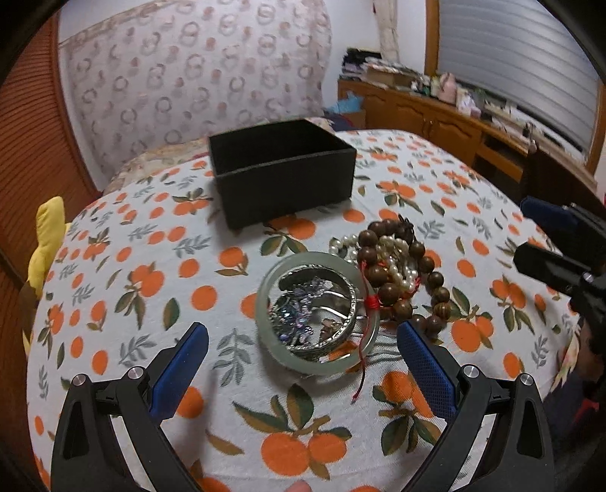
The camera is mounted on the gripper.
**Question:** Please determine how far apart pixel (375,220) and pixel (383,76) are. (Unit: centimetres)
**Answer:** 183.9 centimetres

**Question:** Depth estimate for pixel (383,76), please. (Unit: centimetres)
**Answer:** 131.4 centimetres

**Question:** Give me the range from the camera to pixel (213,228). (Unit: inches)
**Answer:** 8.3 inches

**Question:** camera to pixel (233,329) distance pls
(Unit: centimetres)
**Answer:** 14.3 centimetres

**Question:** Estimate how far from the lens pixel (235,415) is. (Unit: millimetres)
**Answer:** 105 millimetres

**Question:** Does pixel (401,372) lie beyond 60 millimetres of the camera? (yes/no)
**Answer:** Yes

